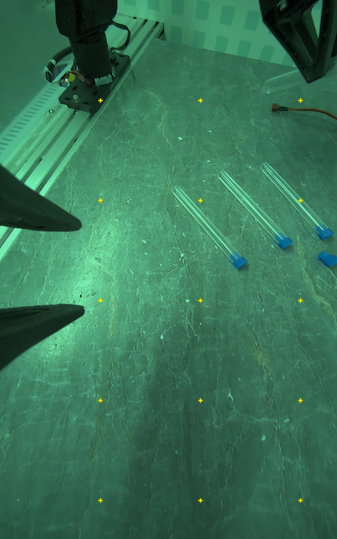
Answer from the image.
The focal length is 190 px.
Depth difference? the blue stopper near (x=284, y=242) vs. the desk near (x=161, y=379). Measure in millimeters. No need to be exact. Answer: 62
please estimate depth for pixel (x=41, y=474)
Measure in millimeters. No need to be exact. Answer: 179
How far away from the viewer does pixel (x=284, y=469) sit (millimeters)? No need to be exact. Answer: 190
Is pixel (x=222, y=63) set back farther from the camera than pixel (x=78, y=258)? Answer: Yes.
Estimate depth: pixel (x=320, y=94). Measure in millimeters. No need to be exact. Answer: 435
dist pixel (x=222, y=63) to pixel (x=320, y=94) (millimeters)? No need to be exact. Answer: 233
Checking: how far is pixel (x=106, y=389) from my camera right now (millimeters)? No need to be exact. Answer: 206
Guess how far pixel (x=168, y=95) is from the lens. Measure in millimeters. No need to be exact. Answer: 402
